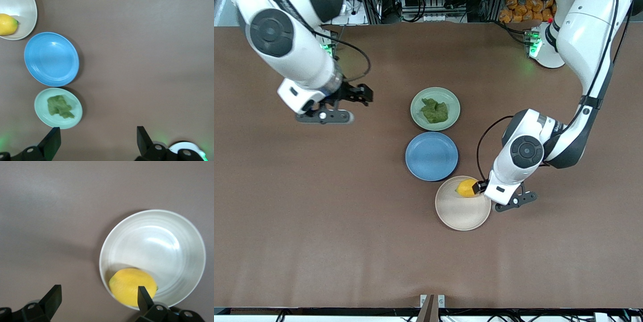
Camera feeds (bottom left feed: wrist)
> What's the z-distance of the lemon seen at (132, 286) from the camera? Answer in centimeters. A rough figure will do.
21 centimeters, roughly.
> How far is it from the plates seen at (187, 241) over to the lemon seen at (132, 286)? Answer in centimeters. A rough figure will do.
They're about 14 centimeters apart.
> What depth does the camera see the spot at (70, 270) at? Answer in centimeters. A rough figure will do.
Close to 27 centimeters.
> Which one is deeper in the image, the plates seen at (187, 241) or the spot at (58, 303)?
Farther: the plates seen at (187, 241)
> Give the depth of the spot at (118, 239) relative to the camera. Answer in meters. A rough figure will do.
Estimated at 0.25 meters.
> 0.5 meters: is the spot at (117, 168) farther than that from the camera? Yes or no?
No
